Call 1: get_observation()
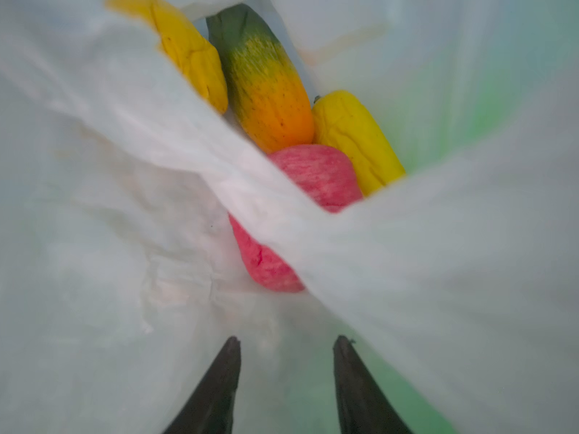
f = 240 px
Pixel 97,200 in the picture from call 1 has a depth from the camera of 0.142m.
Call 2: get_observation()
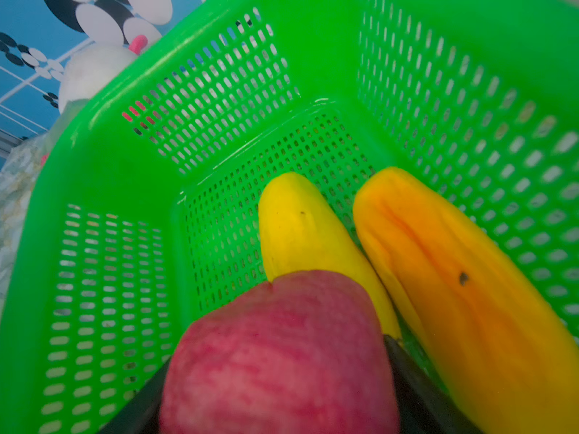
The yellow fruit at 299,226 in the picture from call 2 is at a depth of 0.136m.
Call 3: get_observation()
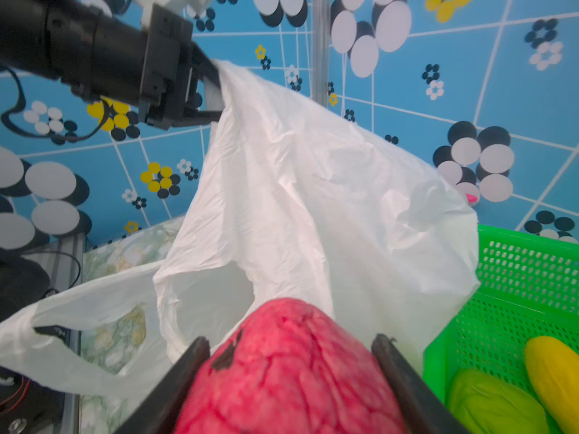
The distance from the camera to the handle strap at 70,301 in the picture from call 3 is 0.158m.
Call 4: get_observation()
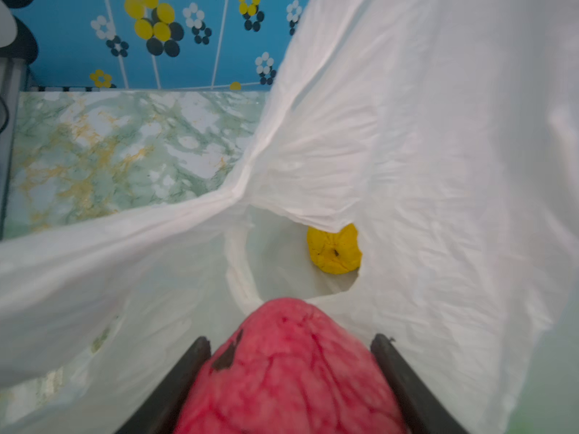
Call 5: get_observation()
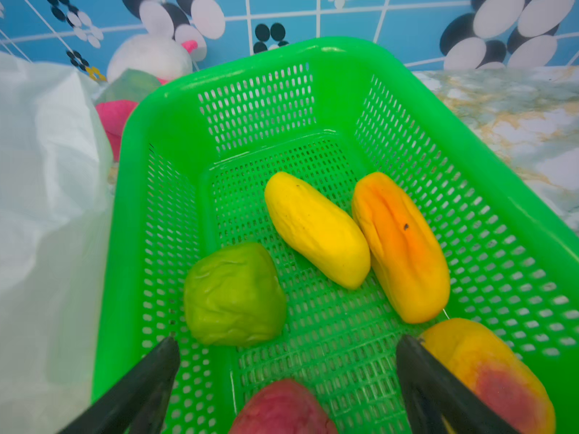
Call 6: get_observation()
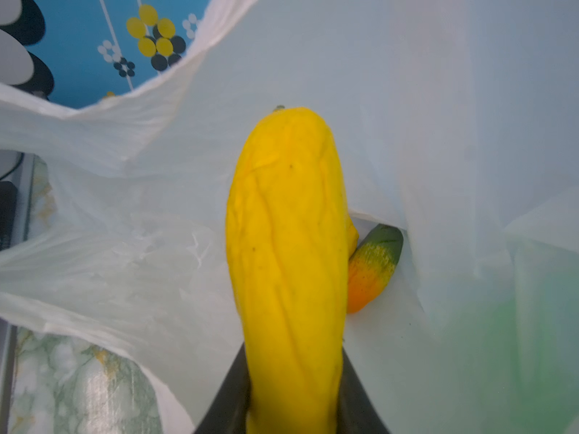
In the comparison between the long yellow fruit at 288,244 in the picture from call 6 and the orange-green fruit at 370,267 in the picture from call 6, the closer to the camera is the long yellow fruit.
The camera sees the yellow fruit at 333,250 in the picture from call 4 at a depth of 0.287m.
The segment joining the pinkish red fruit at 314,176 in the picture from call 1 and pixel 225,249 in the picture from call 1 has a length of 0.073m.
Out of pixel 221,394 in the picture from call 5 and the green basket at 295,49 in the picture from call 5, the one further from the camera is the green basket at 295,49 in the picture from call 5.
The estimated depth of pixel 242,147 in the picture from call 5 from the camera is 0.313m.
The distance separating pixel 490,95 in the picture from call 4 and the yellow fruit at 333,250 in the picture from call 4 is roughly 0.222m.
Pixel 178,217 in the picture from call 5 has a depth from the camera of 0.235m.
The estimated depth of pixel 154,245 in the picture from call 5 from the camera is 0.187m.
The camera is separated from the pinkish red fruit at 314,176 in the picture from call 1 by 0.115m.
